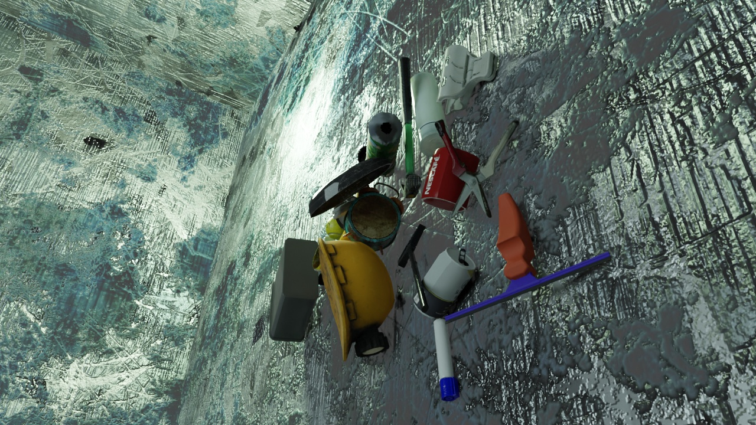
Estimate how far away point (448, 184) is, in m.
0.96
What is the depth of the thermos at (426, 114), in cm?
117.8
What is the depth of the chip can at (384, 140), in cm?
119.0
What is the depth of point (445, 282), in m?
0.88
